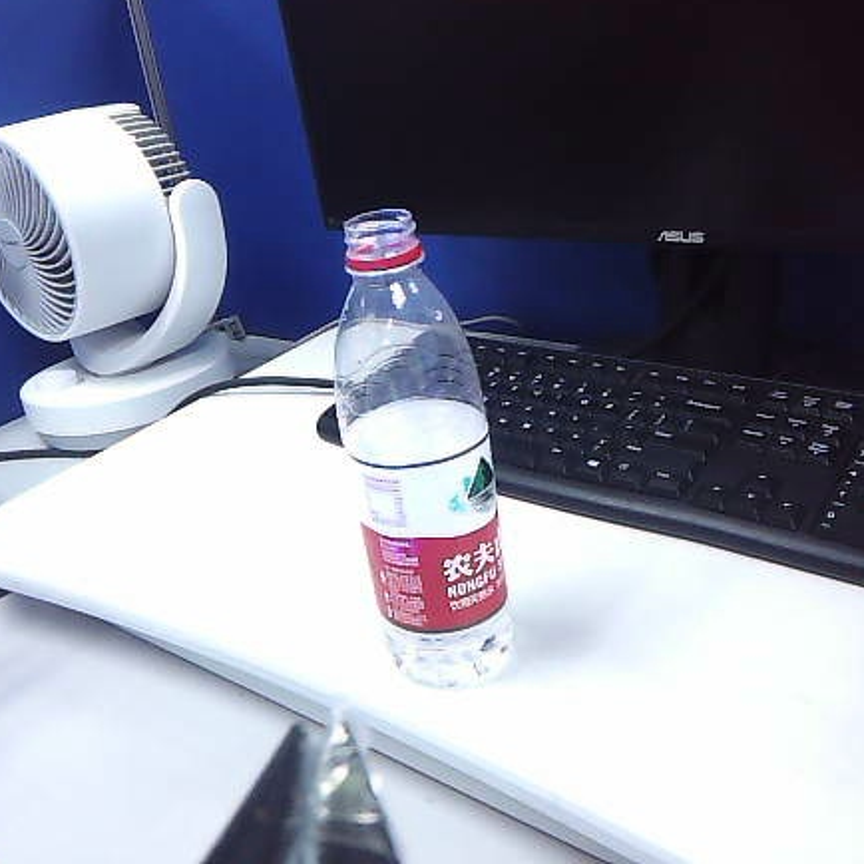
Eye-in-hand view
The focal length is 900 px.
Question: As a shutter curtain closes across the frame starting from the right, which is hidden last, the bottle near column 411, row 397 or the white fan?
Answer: the white fan

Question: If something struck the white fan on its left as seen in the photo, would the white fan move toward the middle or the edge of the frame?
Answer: the middle

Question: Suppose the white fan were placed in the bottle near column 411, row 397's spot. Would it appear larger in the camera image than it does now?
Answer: yes

